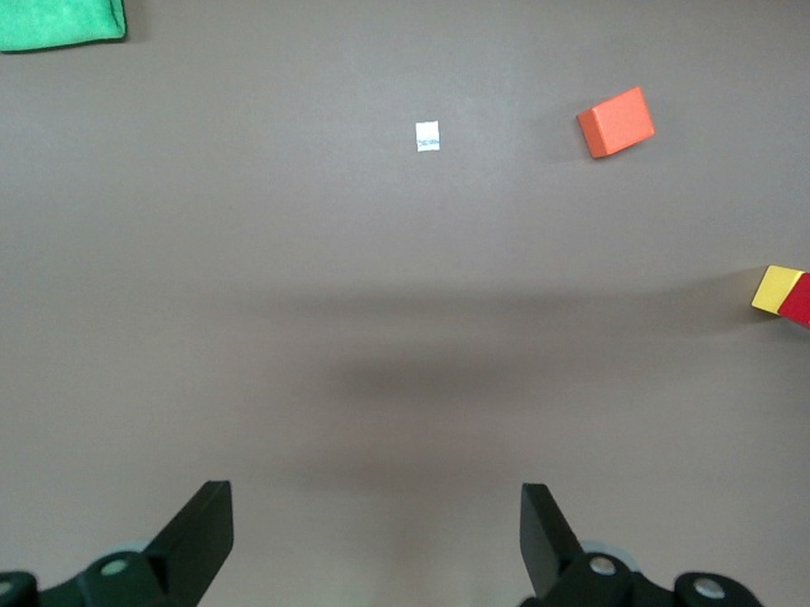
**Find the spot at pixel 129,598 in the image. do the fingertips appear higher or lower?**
Higher

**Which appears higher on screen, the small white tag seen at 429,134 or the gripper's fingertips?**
The small white tag seen at 429,134

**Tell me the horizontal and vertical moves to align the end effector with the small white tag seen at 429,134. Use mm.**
32mm to the right / 218mm up

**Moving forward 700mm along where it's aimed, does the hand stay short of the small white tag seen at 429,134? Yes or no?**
No

